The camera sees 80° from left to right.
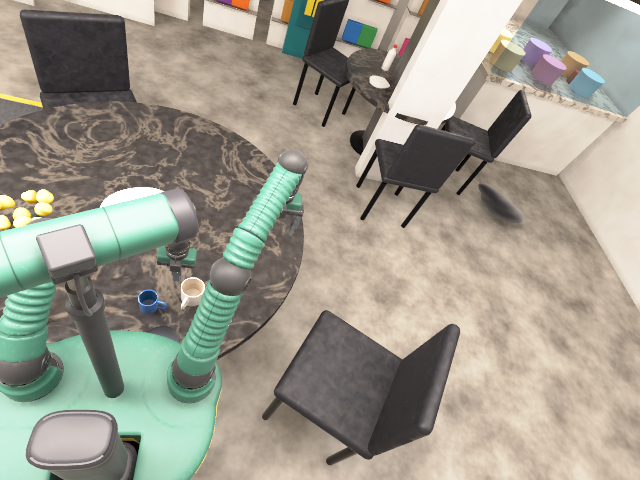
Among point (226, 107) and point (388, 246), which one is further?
point (226, 107)

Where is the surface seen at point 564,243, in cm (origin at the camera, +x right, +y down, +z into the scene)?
(250.9, 3.6, 393.7)

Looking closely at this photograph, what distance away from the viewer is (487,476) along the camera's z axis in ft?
7.447

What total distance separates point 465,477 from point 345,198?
84.62 inches

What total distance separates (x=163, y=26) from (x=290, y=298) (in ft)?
11.001

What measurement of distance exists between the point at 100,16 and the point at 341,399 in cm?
238.8

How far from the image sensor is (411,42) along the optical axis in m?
3.070

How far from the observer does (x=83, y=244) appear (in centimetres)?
52.8

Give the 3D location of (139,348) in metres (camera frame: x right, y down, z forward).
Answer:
(-0.525, 0.315, 1.115)

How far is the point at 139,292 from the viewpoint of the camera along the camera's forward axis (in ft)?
5.005

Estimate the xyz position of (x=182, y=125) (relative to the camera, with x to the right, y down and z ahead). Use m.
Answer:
(-0.776, -0.646, 2.166)

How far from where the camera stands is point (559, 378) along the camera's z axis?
2873 millimetres

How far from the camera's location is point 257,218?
87.1 cm

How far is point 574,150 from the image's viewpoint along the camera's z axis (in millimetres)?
4434

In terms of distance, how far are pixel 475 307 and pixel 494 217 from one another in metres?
1.212

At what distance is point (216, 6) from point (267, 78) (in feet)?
3.257

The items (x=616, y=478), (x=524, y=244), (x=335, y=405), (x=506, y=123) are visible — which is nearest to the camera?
(x=335, y=405)

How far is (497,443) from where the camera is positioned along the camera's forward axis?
2413 mm

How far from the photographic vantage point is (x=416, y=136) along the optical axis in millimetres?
2513

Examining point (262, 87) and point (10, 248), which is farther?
point (262, 87)

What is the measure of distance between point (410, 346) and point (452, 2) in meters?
2.240

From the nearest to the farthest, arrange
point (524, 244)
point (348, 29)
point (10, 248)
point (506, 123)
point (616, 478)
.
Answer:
1. point (10, 248)
2. point (616, 478)
3. point (506, 123)
4. point (524, 244)
5. point (348, 29)

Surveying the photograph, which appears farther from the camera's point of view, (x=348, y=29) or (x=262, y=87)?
(x=348, y=29)
